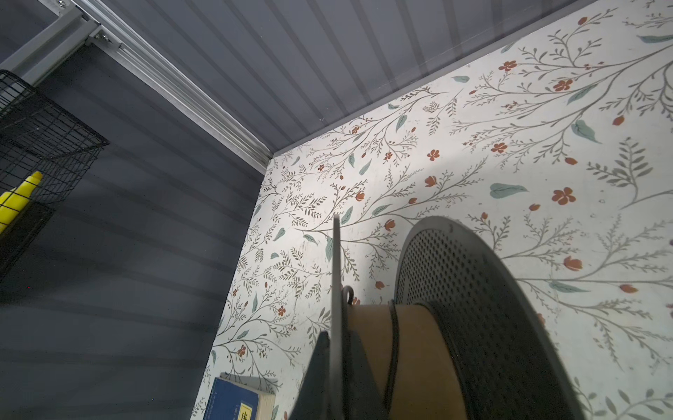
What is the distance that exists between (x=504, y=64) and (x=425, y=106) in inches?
4.17

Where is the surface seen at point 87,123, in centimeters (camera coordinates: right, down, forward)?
(-39.8, -13.0, 37.6)

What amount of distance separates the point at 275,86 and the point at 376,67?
0.677 ft

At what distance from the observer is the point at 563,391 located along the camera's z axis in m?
0.063

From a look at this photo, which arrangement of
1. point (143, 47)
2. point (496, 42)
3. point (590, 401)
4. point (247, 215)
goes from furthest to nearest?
1. point (247, 215)
2. point (143, 47)
3. point (496, 42)
4. point (590, 401)

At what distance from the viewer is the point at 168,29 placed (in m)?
0.416

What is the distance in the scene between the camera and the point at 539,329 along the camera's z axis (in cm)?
7.1

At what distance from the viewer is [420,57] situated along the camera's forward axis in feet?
1.332

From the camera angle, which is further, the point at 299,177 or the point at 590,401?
the point at 299,177

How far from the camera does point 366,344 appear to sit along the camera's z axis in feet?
0.372

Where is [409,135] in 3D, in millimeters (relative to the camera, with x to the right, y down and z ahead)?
(111, -107, 361)

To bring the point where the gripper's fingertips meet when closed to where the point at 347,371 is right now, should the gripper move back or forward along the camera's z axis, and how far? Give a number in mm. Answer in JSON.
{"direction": "back", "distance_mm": 19}

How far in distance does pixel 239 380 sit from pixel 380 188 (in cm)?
33.4

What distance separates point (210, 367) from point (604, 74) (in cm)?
63.0

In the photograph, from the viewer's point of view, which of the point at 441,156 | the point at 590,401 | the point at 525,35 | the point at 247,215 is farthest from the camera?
the point at 247,215

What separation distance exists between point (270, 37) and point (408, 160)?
31.2cm

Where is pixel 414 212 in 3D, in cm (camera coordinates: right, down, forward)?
(9.9, 0.3, 29.9)

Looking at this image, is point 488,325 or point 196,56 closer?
point 488,325

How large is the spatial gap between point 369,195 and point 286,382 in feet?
0.844

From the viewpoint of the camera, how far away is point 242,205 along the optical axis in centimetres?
58.2

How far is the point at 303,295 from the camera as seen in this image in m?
0.345

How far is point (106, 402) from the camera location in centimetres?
33.9

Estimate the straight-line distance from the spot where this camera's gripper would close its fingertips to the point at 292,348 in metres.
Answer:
0.260

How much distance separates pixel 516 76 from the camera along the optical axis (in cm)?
30.1

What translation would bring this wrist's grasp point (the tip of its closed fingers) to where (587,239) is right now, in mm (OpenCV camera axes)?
(209, -28, 102)

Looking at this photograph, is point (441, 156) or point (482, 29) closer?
point (441, 156)

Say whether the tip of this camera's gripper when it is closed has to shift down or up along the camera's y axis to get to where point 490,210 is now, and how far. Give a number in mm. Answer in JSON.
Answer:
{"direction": "up", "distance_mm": 51}
